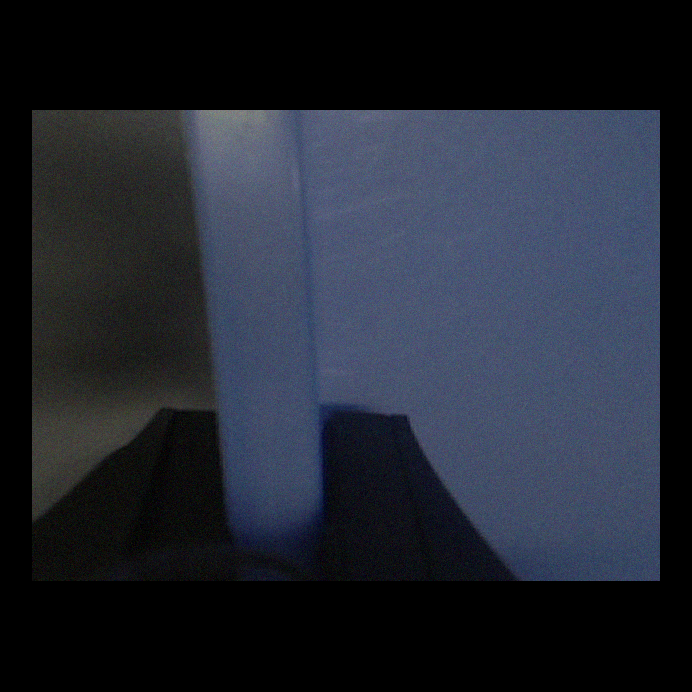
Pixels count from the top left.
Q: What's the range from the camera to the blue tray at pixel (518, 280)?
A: 15.9 cm
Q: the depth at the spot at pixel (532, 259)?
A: 15.8 cm
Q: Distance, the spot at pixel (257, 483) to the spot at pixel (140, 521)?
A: 1.4 cm
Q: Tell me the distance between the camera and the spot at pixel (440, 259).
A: 15.6 cm
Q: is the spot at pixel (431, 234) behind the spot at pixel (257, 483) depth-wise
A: yep
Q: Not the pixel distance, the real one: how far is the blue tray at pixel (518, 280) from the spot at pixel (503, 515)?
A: 5.6 cm
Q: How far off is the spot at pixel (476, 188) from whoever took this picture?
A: 15.0 cm
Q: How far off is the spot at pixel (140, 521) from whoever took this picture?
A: 8.0 cm
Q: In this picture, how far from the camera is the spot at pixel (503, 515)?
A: 17.6 cm
